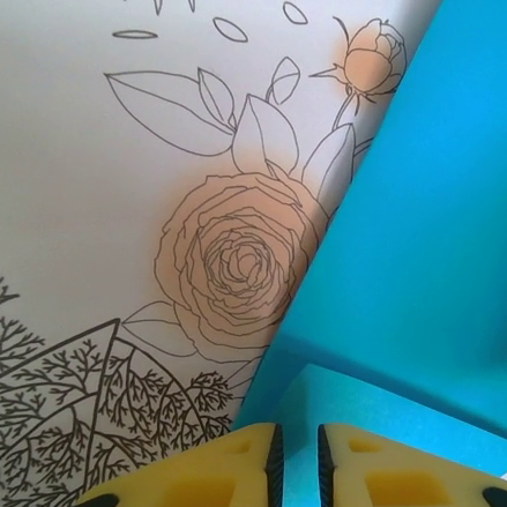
Operator: In gripper-forward terms, how far away is the sheet at pixel x=463, y=255 from the tips?
Robot: 43 millimeters
Operator: Does the sheet at pixel x=463, y=255 lie left or right of the jaws?
Robot: Right
Operator: Using the camera on my hand, how far up or down is the sheet at pixel x=463, y=255 from where I point?
Robot: Up 24 millimeters
